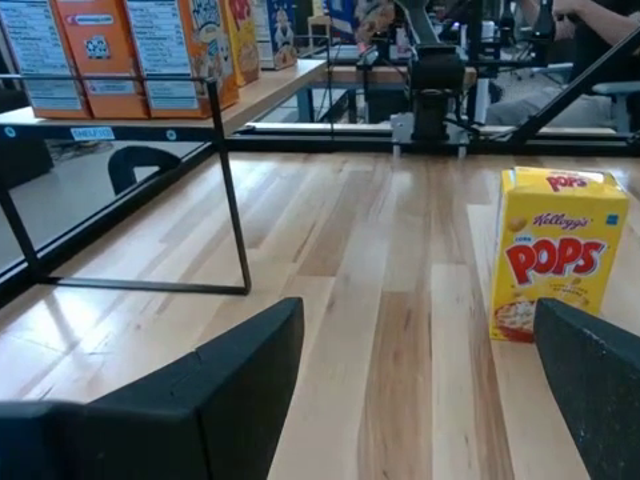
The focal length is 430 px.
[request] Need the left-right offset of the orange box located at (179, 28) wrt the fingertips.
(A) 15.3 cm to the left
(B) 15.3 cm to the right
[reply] A
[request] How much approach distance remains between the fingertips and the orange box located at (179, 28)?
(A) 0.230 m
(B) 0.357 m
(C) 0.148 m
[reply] A
